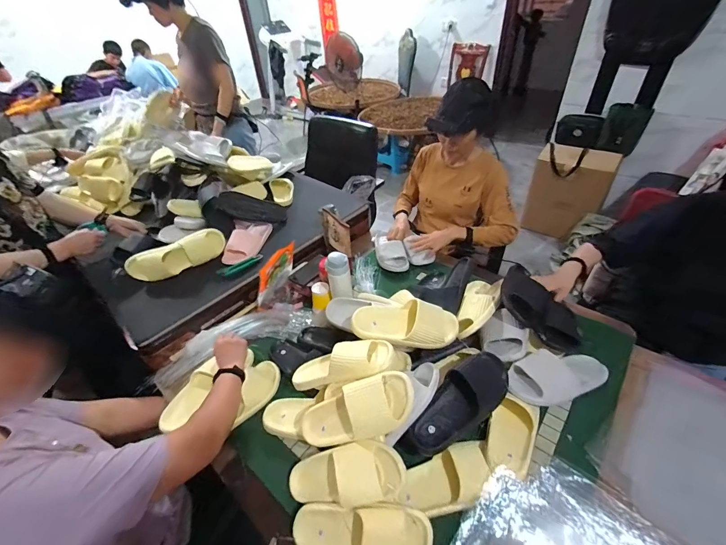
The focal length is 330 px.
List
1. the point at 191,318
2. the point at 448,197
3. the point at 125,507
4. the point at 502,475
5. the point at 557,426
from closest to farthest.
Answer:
the point at 125,507, the point at 502,475, the point at 557,426, the point at 191,318, the point at 448,197

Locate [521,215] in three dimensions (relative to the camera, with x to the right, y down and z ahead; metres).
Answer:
(0.989, -0.358, 2.069)

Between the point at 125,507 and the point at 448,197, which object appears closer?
the point at 125,507

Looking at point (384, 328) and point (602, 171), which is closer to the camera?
point (384, 328)

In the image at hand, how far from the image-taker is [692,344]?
2.890 ft

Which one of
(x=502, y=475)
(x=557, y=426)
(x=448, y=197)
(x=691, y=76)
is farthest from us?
(x=691, y=76)

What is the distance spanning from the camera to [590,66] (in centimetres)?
171.1

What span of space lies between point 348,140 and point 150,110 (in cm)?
99.9

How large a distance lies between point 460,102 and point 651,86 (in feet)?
4.314

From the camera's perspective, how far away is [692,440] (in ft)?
2.623

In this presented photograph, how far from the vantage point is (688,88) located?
4.938 feet

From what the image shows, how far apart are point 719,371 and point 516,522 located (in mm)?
701

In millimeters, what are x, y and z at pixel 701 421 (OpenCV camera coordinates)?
(809, 355, 791)

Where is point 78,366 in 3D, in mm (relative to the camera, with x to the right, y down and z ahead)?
(-1013, 334, 1170)

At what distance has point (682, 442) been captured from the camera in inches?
32.36

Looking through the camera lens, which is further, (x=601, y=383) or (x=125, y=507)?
(x=601, y=383)

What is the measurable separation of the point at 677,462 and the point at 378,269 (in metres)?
0.938

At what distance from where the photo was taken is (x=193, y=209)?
1.158 m

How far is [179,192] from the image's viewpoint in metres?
1.283

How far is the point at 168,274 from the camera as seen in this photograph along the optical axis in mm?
1025

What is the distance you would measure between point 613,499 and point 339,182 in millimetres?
1549

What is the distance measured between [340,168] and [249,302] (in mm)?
943

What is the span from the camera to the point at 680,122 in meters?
1.548
